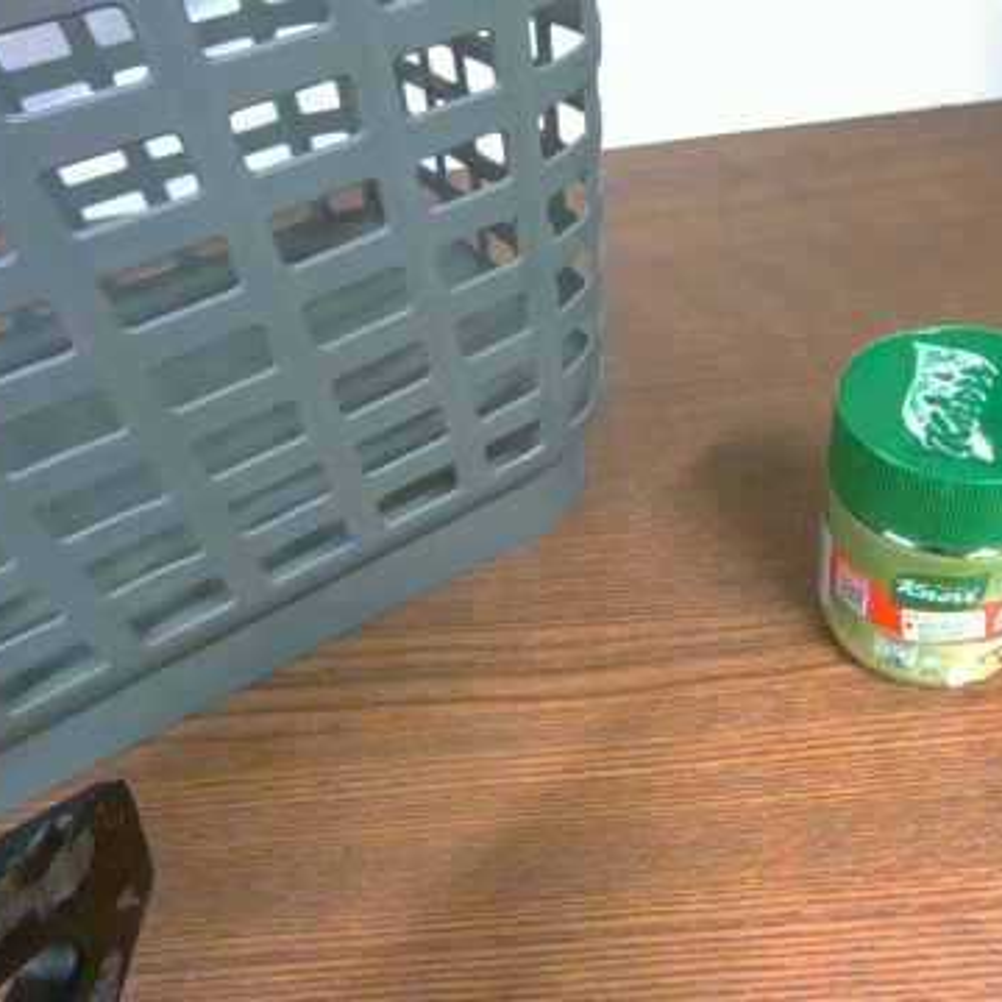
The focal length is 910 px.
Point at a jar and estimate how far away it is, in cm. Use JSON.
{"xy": [967, 441], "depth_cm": 21.8}
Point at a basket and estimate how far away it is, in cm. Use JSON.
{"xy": [168, 240], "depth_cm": 18.8}
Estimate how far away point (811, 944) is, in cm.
21.5
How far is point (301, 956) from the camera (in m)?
0.226
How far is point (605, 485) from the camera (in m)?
0.343
